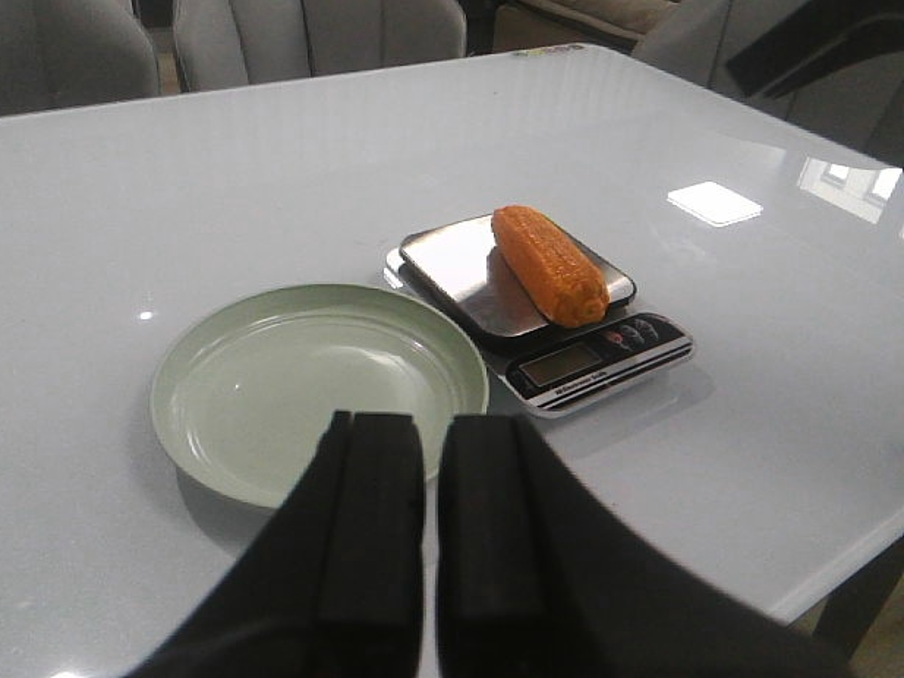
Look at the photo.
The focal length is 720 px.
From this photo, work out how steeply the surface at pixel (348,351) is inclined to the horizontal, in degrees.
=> 4 degrees
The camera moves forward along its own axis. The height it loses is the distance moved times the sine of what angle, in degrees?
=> 39 degrees
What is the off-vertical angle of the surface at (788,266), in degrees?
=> 90 degrees
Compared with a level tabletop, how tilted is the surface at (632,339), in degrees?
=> 2 degrees
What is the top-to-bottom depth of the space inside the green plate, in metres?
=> 0.022 meters
